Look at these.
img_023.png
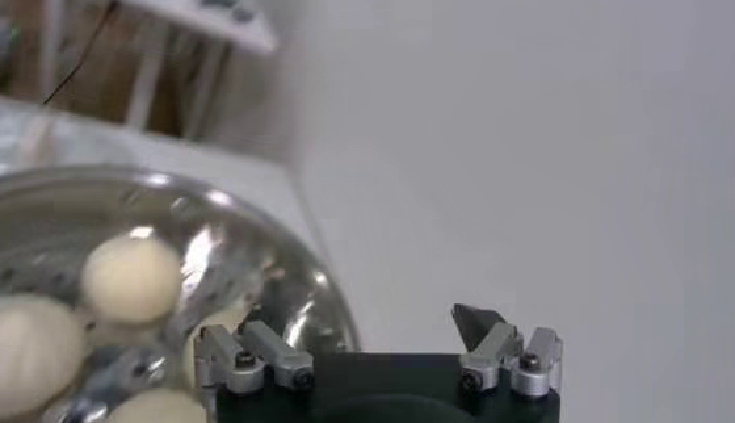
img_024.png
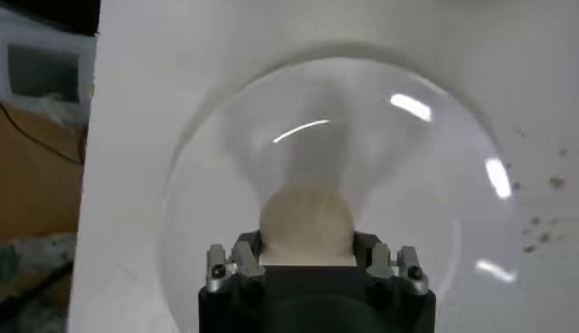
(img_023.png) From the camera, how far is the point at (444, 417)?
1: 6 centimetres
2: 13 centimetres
2
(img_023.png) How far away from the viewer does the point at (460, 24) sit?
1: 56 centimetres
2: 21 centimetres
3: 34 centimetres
1
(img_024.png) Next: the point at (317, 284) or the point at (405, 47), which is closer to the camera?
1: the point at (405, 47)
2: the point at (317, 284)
2
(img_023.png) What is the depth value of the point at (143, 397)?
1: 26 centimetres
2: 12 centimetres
1
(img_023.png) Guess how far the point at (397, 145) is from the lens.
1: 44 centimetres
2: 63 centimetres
2
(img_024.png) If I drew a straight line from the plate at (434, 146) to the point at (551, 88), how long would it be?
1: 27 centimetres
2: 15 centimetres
2
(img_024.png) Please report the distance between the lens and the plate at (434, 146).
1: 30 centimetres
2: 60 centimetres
1
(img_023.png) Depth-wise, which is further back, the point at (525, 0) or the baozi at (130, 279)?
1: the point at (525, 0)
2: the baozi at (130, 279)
1
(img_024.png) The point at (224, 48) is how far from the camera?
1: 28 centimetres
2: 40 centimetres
1
